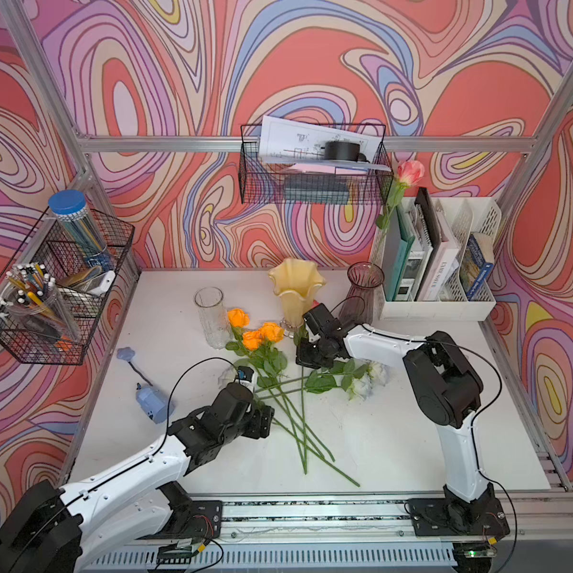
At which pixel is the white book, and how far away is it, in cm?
(446, 256), 91.6 cm
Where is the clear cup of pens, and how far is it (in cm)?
(30, 291), 57.5 cm
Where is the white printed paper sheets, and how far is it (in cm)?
(280, 139), 86.9 cm
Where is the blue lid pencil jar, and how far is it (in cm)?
(73, 206), 70.3 cm
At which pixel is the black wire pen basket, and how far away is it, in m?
(48, 306), 0.631 m
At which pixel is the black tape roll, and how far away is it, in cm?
(347, 151), 83.7 cm
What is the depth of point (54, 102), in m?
0.811
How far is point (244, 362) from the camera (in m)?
0.978
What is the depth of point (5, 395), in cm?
70.4
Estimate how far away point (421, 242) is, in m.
0.942
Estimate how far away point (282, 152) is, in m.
0.883
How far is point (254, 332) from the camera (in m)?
1.009
